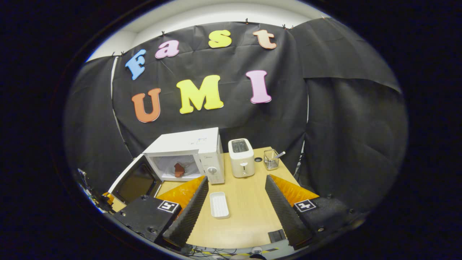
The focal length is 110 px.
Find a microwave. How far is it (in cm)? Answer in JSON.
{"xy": [190, 148], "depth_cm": 49.5}
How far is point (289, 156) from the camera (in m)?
1.052
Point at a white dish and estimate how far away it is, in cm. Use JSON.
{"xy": [218, 206], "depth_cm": 40.0}
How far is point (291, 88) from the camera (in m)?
0.814
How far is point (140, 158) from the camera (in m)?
0.421
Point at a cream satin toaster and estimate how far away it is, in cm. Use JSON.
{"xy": [239, 148], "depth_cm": 62.7}
